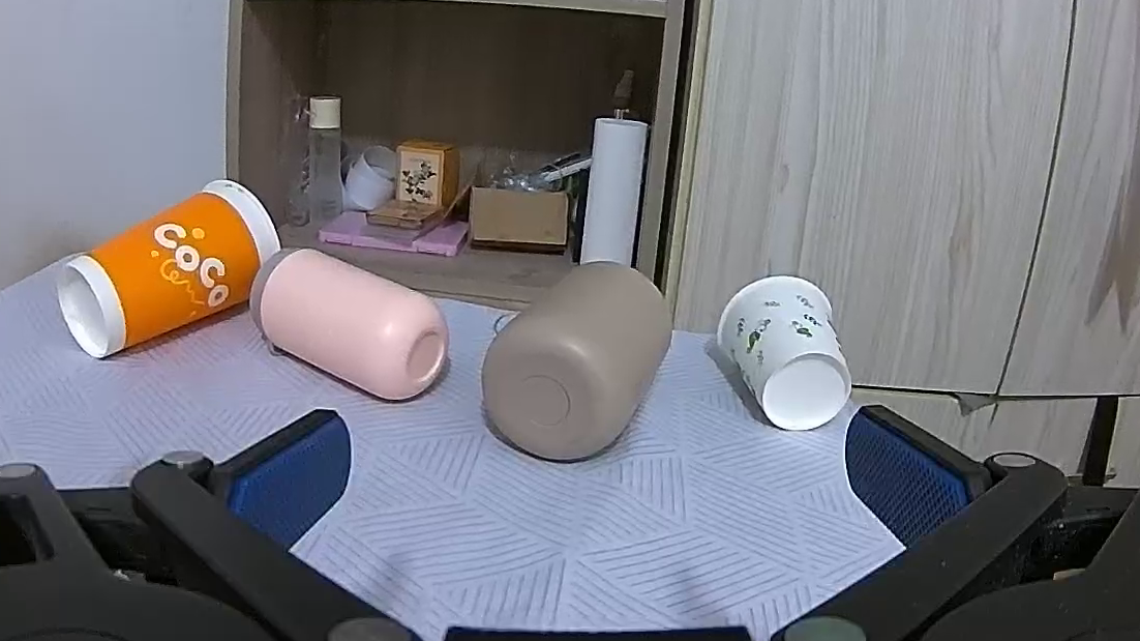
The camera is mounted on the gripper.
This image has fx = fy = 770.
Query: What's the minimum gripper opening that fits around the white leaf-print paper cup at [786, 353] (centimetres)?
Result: Approximately 6.1 centimetres
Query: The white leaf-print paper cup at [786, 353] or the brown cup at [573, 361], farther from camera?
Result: The white leaf-print paper cup
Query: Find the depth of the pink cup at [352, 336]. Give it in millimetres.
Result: Approximately 391 millimetres
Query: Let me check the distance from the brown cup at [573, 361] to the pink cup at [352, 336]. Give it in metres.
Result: Approximately 0.128 metres
